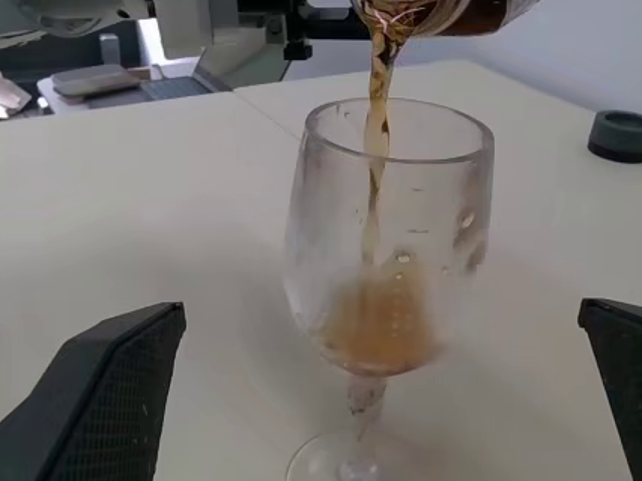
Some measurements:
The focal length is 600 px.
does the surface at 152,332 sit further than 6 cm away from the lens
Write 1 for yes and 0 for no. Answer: 1
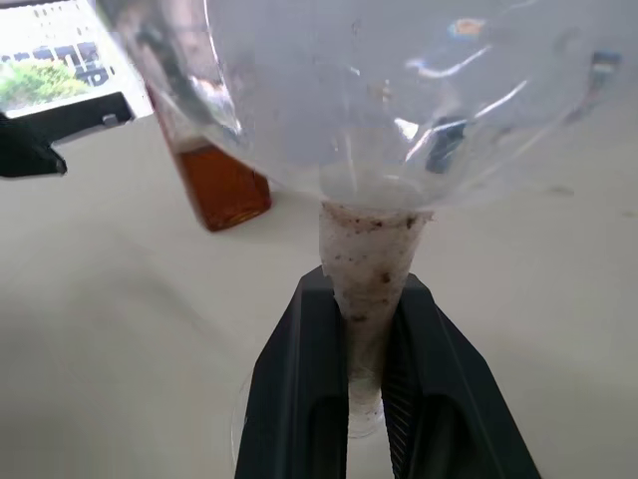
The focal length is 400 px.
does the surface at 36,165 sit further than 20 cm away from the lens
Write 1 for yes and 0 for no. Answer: 0
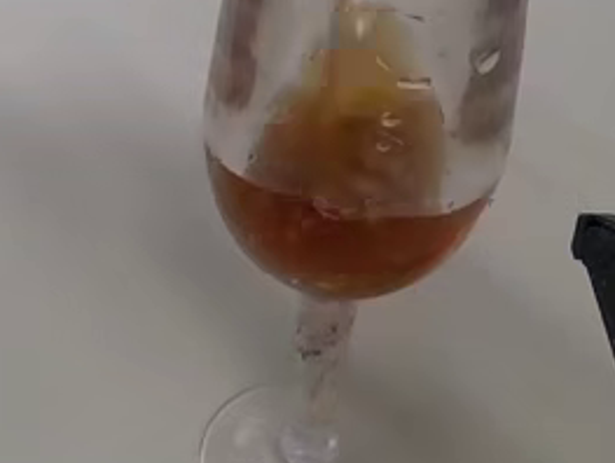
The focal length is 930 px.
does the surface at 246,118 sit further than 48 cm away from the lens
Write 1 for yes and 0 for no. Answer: 0
